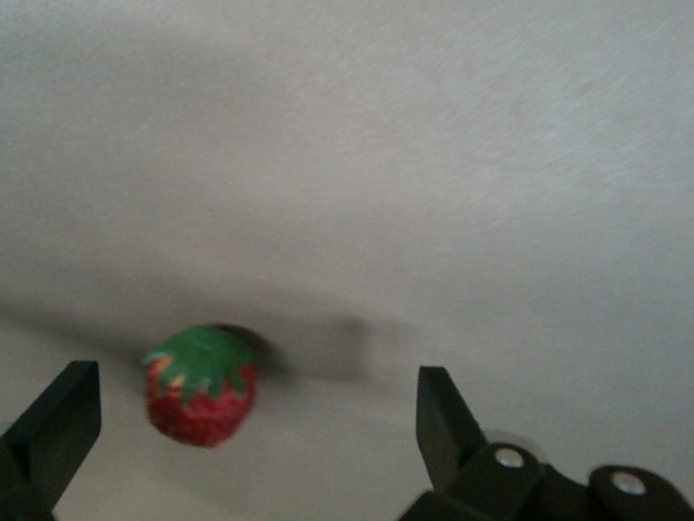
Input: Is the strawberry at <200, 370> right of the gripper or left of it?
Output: left
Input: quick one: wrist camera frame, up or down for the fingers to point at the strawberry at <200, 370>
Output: up
